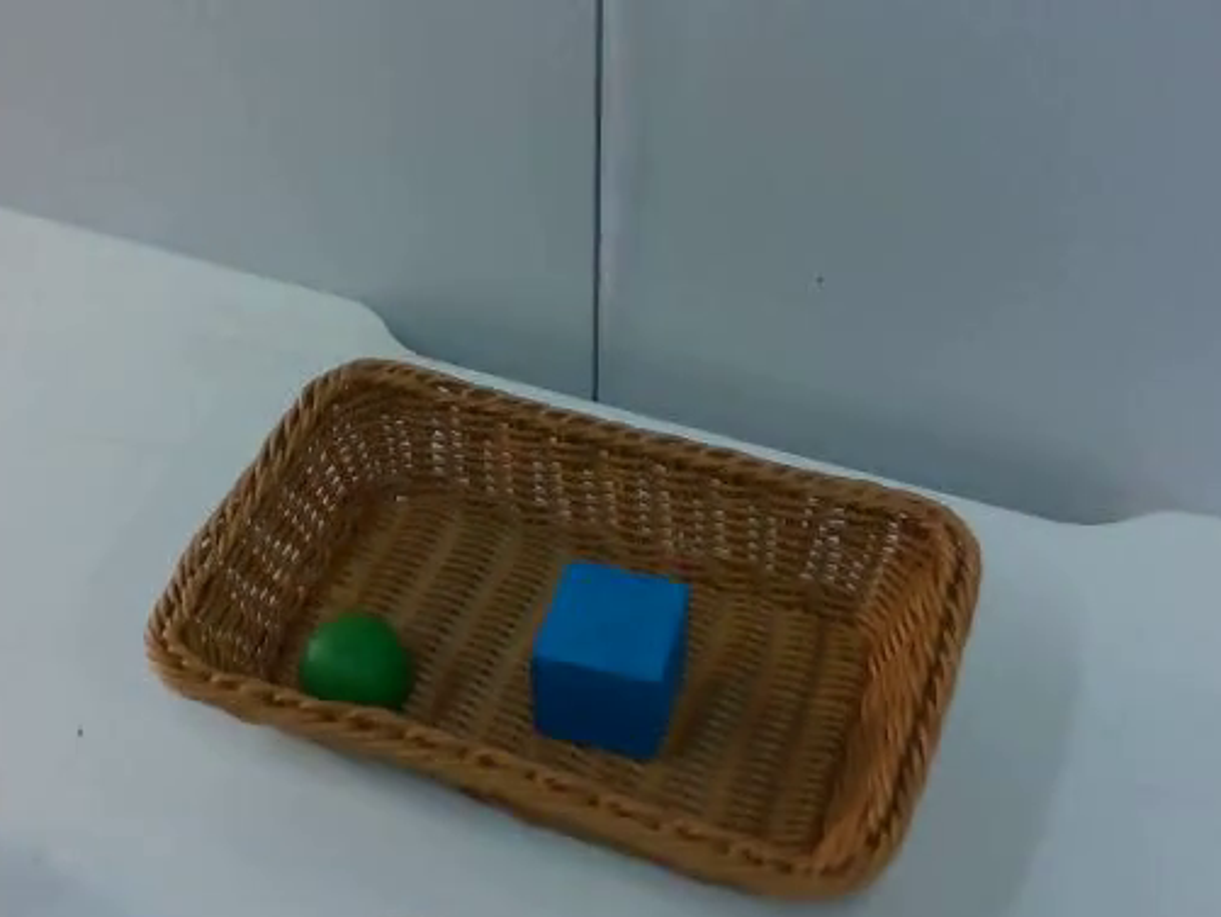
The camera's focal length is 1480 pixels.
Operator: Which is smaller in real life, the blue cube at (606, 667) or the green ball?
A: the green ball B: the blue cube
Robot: A: the green ball
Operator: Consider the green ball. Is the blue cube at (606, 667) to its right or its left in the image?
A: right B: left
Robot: A: right
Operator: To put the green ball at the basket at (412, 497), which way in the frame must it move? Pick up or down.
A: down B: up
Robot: B: up
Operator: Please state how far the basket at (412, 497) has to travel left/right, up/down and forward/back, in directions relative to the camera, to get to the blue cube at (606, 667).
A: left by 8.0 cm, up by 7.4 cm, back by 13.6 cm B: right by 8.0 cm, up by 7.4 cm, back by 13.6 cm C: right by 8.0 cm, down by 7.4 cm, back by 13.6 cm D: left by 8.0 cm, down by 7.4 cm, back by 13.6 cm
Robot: C: right by 8.0 cm, down by 7.4 cm, back by 13.6 cm
